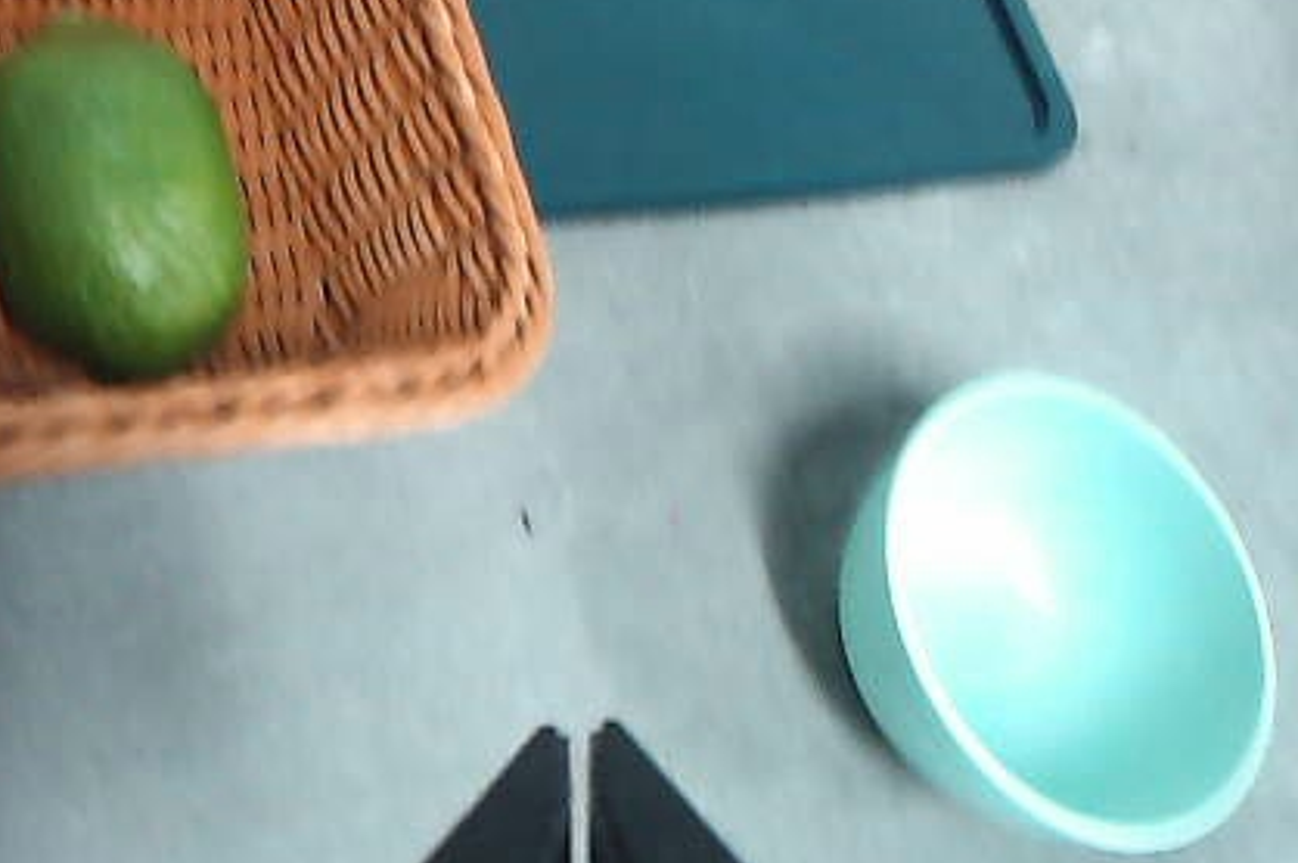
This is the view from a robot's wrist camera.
Sorting detections by x ascending, would the bowl @ (1051, 597) come after or before an object sitting exactly at the image centre?
A. after B. before
A

Panning which way, right or left, would bring the bowl @ (1051, 597) through the centre of the view before it exits?
A. left B. right
B

